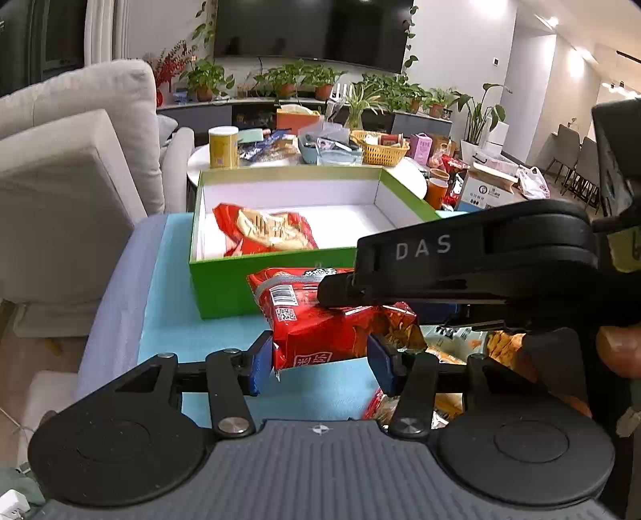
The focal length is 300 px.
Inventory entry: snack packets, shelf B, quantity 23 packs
distance from camera to the open green box @ <224, 280>? Reply in plain English. -> Estimated at 0.240 metres.
Between the grey sofa @ <72, 180> and the yellow basket @ <380, 150>, how far is it? Reply in plain English. -> Looks like 0.845 metres.
Okay, the yellow basket @ <380, 150> versus the red snack bag @ <320, 320>: which one's closer to the camera? Reply in plain English. -> I'd say the red snack bag.
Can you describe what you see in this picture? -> A black gripper holds a red snack packet in front of an open box on a blue surface, in a living room with a pale armchair, potted plants and a large wall-mounted screen.
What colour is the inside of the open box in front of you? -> The inside of the box is white.
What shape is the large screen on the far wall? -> A wide rectangle
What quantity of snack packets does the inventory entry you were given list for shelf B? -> The entry lists 23 packs.
